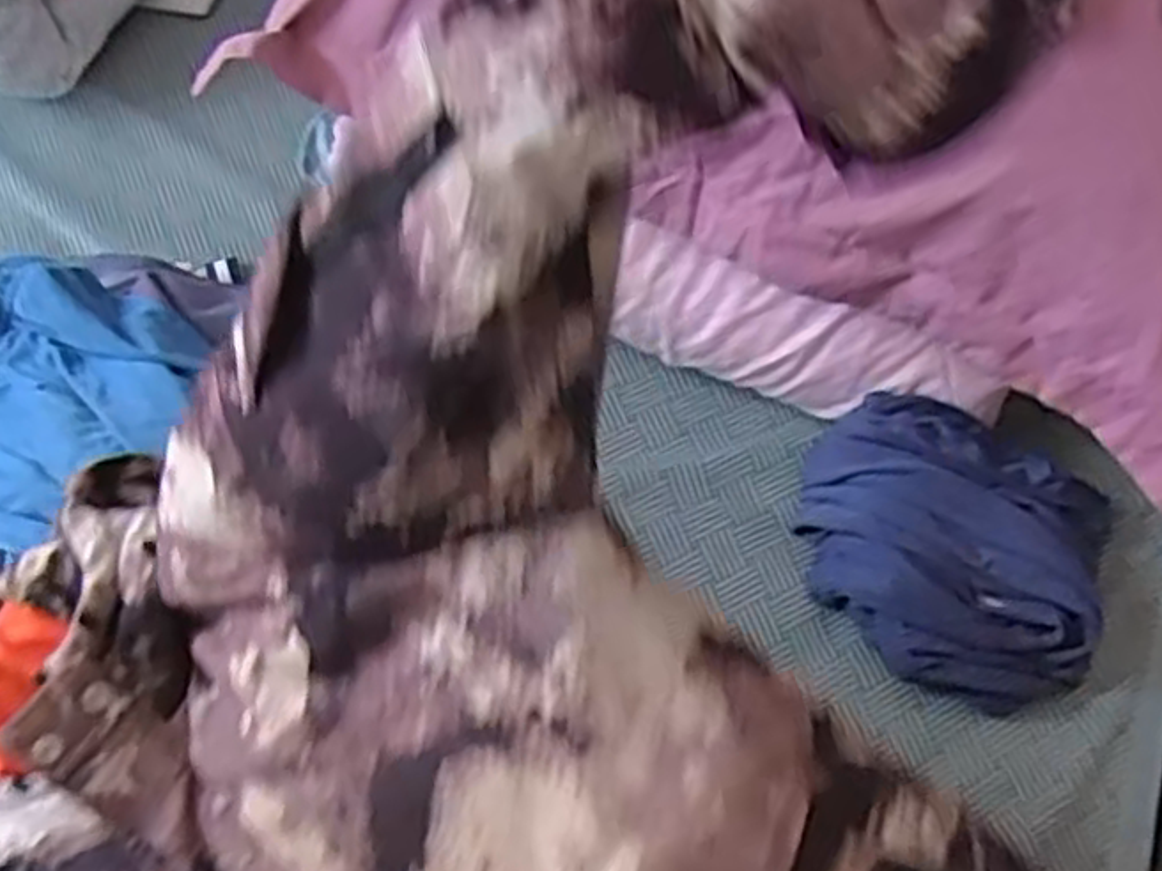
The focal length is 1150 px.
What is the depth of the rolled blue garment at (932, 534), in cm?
81.9
